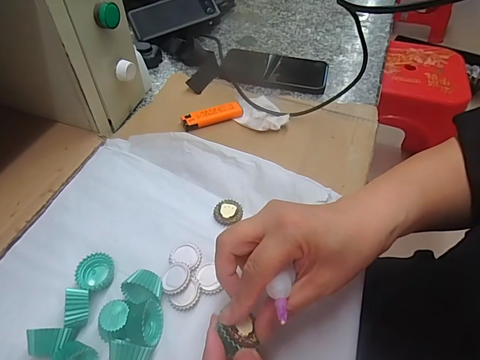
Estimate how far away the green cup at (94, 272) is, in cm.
30.7
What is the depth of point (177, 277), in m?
0.295
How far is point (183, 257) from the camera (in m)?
0.316
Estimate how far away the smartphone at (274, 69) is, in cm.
54.2
